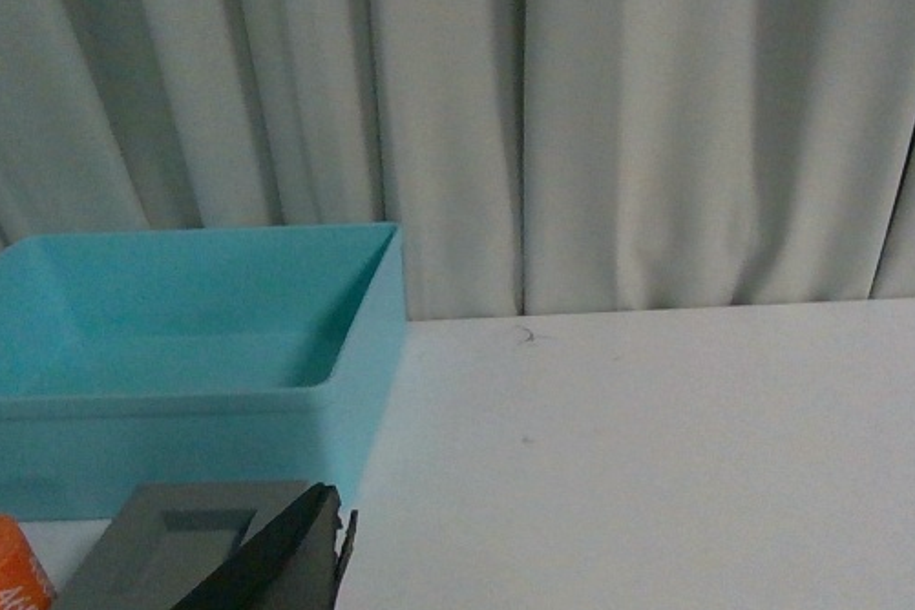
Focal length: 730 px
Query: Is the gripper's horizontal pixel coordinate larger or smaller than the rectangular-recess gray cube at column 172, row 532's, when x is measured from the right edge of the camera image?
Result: smaller
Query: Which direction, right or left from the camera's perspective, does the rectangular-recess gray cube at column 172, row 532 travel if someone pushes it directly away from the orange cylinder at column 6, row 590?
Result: right
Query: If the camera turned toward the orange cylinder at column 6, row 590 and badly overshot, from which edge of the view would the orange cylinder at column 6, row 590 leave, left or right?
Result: right
